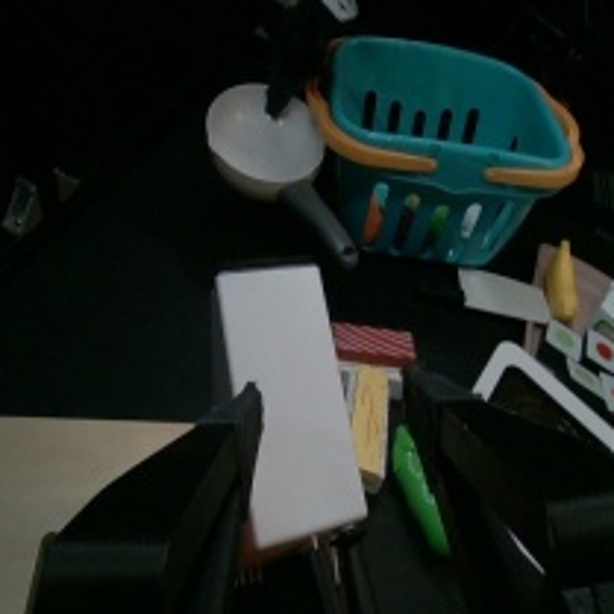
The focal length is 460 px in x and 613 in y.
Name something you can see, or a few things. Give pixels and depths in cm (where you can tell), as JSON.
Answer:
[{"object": "pan", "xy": [262, 136], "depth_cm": 48.4}, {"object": "basket", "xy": [453, 118], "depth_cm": 55.7}, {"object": "flat white block", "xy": [298, 389]}]

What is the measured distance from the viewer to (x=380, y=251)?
0.491 metres

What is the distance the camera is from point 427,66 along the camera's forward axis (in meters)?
0.528

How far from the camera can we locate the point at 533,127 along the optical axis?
50.2 cm

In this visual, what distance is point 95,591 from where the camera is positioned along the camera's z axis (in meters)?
0.069

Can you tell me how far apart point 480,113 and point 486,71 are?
1.42 inches

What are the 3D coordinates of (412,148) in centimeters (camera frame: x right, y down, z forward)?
(9.3, -10.4, 40.2)

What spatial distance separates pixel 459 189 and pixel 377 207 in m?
0.078

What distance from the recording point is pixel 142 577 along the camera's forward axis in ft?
0.227

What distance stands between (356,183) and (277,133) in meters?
0.103

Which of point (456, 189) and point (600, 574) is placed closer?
point (600, 574)

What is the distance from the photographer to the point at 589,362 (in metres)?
0.452

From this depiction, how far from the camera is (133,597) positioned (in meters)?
0.069

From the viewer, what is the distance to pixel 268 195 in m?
0.446

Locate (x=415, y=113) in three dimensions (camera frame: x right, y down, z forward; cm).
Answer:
(13.2, -17.6, 55.6)

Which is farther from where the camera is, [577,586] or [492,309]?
[492,309]

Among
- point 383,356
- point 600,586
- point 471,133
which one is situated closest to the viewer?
point 600,586

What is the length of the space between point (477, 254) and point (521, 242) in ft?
0.354
